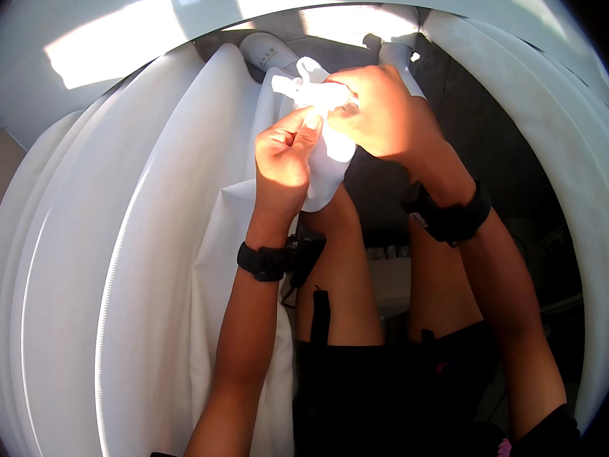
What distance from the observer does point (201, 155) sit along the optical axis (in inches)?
11.42

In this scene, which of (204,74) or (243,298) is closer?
(243,298)

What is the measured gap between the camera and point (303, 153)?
0.211m

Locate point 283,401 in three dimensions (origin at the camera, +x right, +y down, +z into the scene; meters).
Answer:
(-0.026, 0.262, 0.284)

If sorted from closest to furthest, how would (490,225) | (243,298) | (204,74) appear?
(490,225) < (243,298) < (204,74)

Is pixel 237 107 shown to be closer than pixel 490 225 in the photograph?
No

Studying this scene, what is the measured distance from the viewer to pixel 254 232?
8.92 inches

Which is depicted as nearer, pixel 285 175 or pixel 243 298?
pixel 285 175

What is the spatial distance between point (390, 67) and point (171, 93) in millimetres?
425

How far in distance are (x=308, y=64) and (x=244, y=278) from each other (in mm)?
291

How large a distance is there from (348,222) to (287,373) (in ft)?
0.872

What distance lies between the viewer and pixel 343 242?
0.376m

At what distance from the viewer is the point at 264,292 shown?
0.238m

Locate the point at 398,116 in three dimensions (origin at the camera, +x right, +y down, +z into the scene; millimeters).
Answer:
(73, -86, 155)

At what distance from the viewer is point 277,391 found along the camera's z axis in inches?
11.40

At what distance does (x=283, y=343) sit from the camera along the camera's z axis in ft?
1.055

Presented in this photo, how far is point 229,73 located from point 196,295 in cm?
43.6

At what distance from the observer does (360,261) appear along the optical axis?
384mm

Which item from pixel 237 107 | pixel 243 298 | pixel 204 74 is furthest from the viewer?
pixel 237 107

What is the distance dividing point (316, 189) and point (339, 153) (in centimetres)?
5.3

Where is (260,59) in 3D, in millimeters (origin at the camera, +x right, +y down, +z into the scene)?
(-105, -451, 498)

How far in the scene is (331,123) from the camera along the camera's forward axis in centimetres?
19.5

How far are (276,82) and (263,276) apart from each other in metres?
0.224
